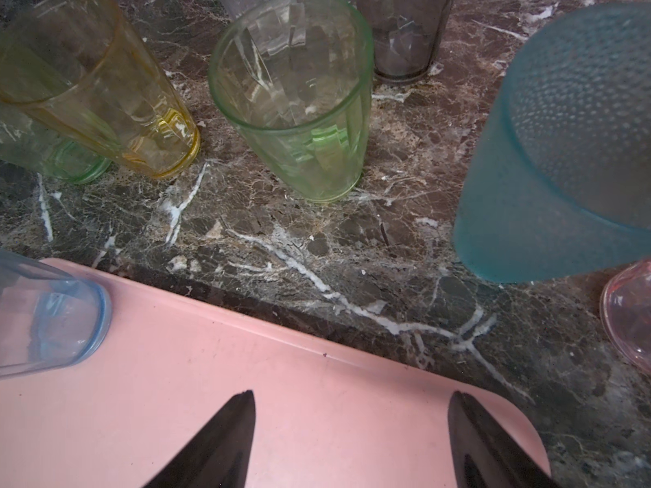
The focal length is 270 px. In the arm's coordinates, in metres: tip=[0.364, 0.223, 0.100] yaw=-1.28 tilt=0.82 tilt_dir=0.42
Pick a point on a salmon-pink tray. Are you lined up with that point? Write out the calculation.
Salmon-pink tray: pixel (90, 424)
Spot straight below the gripper: (365, 385)
Offset right in the image ≈ -0.188 m
Offset up in the image ≈ -0.023 m
Image right, in the arm's axes = (cos(yaw), sin(yaw)) = (cos(-1.28), sin(-1.28)) = (0.287, -0.958)
Image up, in the arm's axes = (-sin(yaw), cos(yaw)) = (0.958, 0.287)
Move = offset right × image right + offset up × image up = -0.188 × (0.287, -0.958) + (-0.023) × (0.958, 0.287) = (-0.076, 0.174) m
Target = tip + move = (0.364, 0.223) + (-0.076, 0.174) = (0.288, 0.397) m
Length of the move = √((-0.076)² + 0.174²) = 0.190 m
Lined up (within 0.02 m)? 0.190 ≥ 0.02, so no
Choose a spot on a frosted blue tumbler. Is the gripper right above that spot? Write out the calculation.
Frosted blue tumbler: pixel (36, 316)
Spot straight below the gripper: (365, 385)
Offset right in the image ≈ -0.186 m
Offset up in the image ≈ 0.039 m
Image right, in the arm's axes = (cos(yaw), sin(yaw)) = (cos(-1.28), sin(-1.28)) = (0.287, -0.958)
Image up, in the arm's axes = (-sin(yaw), cos(yaw)) = (0.958, 0.287)
Move = offset right × image right + offset up × image up = -0.186 × (0.287, -0.958) + 0.039 × (0.958, 0.287) = (-0.016, 0.189) m
Target = tip + move = (0.364, 0.223) + (-0.016, 0.189) = (0.348, 0.412) m
Length of the move = √((-0.016)² + 0.189²) = 0.190 m
Lined up (within 0.02 m)? 0.190 ≥ 0.02, so no
